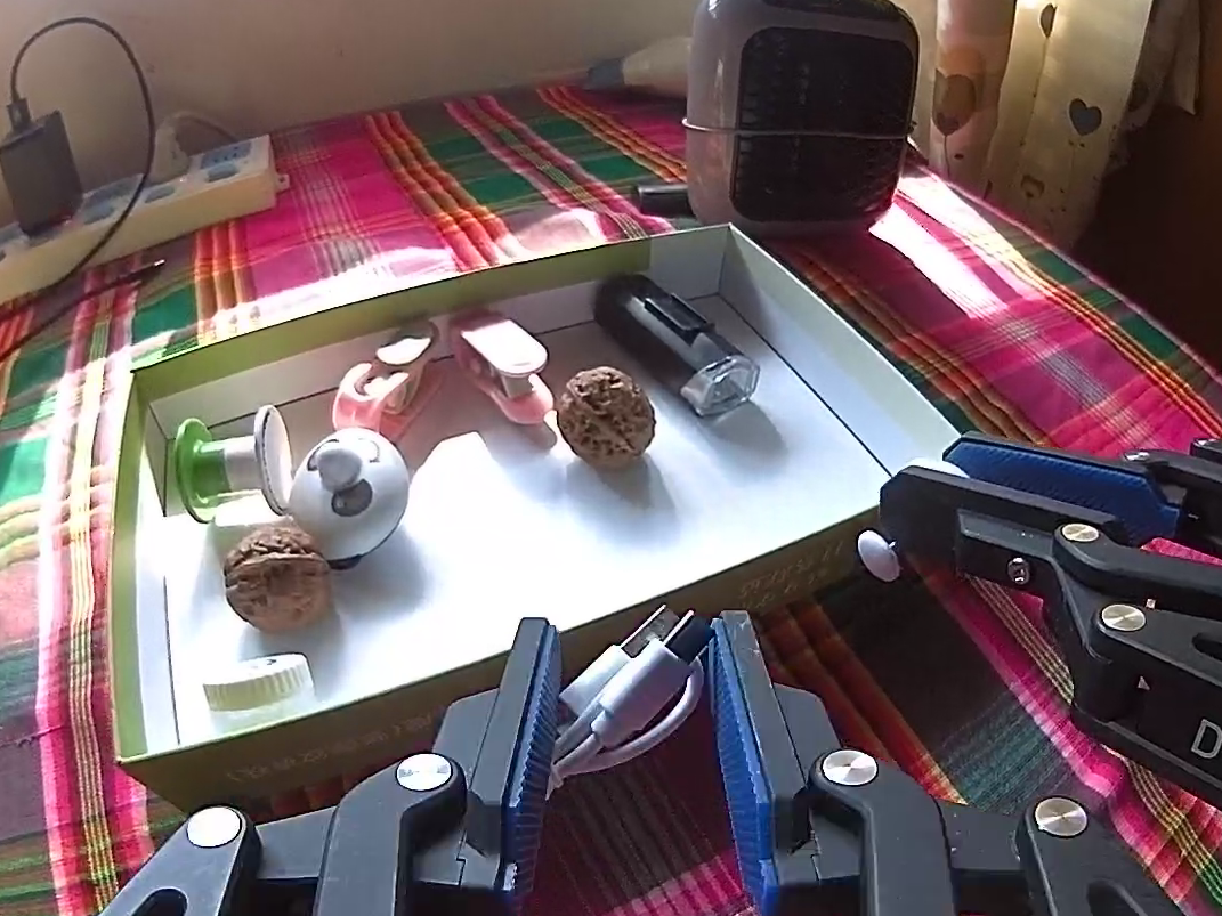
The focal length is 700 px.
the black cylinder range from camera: 24.2 cm.
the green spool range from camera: 18.4 cm.
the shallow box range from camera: 23.2 cm.
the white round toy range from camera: 18.7 cm.
